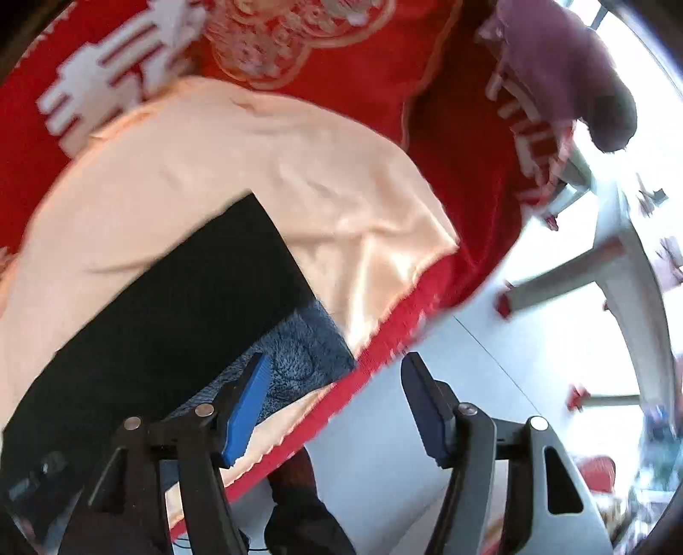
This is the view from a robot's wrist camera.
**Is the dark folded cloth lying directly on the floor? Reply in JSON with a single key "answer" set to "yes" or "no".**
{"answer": "no"}

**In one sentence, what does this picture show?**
A two-fingered gripper is held close to a folded black and blue-grey cloth lying on peach and red fabric above a pale floor.

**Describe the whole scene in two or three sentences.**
A gripper with two dark fingers, one with a blue inner pad, reaches in from the bottom of the view. In front of it, a folded dark cloth with a black side and a blue-grey textured side lies on shiny peach fabric, with red fabric carrying pale and gold decoration around it. To the right are a pale tiled floor and the legs of some furniture with red tips.

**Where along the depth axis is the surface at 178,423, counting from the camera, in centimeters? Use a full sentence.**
The z-distance from the camera to the surface at 178,423 is 6.8 cm.

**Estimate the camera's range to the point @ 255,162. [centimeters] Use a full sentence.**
The distance between the lens and the point @ 255,162 is 24.7 cm.

